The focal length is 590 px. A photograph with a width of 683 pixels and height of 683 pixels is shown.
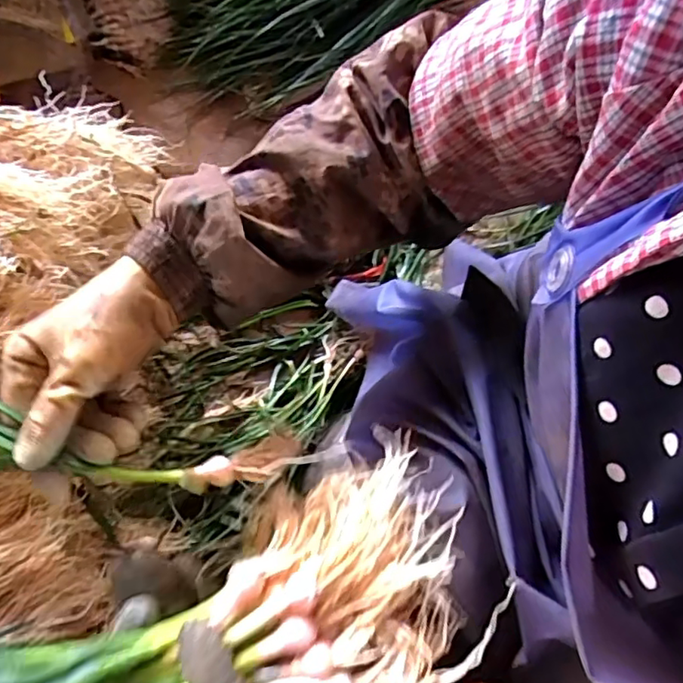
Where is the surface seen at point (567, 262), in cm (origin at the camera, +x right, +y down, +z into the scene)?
(9.9, -3.6, 26.9)

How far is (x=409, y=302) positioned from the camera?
0.505 meters

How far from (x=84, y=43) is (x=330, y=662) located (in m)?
0.832

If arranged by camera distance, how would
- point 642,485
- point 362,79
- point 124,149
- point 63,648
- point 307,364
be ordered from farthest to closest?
point 307,364, point 124,149, point 362,79, point 63,648, point 642,485

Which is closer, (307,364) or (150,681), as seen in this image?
(150,681)

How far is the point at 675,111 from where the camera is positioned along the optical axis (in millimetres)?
199

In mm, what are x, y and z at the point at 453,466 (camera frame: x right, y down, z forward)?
(74, 83, 414)

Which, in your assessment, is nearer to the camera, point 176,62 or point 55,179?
point 55,179

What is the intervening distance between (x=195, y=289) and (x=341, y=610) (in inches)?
7.62

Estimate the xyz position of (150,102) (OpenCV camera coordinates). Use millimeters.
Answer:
(-282, -354, 823)

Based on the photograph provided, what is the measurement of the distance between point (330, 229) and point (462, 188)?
0.089 metres

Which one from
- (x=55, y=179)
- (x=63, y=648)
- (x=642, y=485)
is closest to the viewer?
(x=642, y=485)

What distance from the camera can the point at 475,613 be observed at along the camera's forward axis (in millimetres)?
375

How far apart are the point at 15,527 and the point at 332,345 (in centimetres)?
42.9

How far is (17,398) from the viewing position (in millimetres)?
311

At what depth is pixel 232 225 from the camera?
32.3 cm

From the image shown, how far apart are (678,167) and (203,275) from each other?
0.244 m

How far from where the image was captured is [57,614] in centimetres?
42.8

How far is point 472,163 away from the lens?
347mm

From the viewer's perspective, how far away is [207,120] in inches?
32.88

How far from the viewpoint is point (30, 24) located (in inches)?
28.20

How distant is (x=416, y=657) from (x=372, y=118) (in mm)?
306
